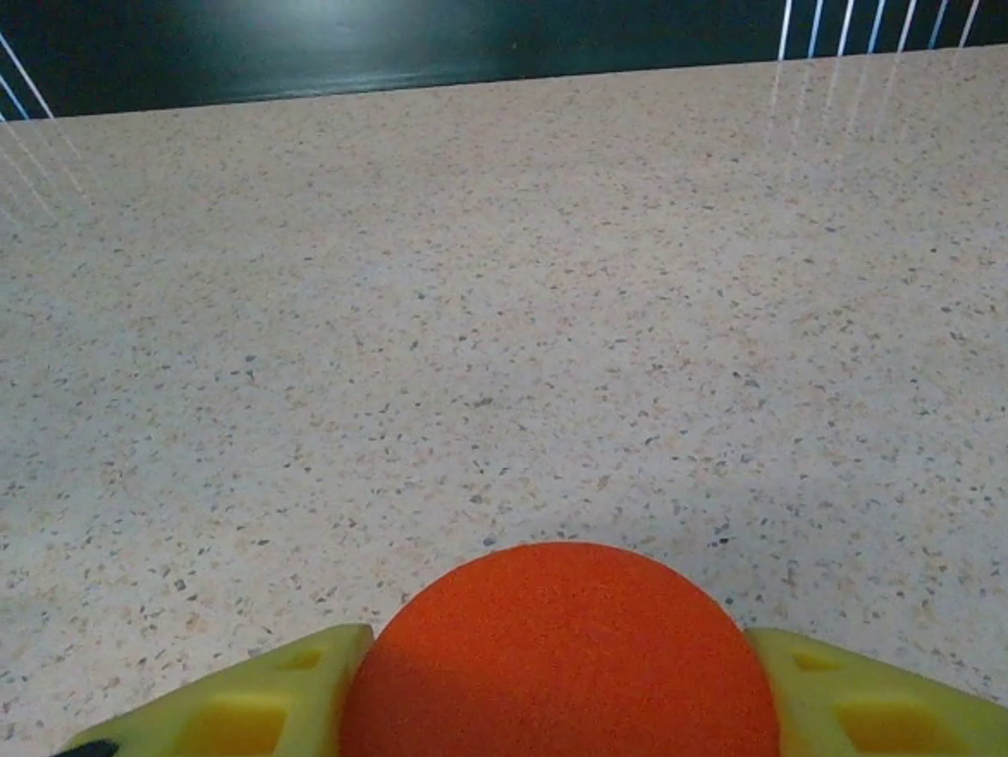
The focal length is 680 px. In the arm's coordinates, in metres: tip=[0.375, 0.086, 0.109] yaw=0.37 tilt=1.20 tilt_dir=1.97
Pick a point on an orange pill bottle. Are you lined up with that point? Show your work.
Orange pill bottle: pixel (559, 690)
Where the gripper would land, going straight down: (562, 669)
Gap right in the picture ≈ 0.002 m
Gap up in the picture ≈ -0.009 m
Picture right, in the arm's axes = (cos(yaw), sin(yaw)) = (cos(0.37), sin(0.37)) = (0.932, 0.362)
Picture up, in the arm's axes = (-sin(yaw), cos(yaw)) = (-0.362, 0.932)
Move = gap right × picture right + gap up × picture up = 0.002 × (0.932, 0.362) + (-0.009) × (-0.362, 0.932) = (0.005, -0.008) m
Goal = tip + move = (0.375, 0.086) + (0.005, -0.008) = (0.380, 0.078) m
Length of the move = √(0.005² + (-0.008)²) = 0.009 m
Lined up (within 0.02 m)? 0.009 < 0.02, so yes
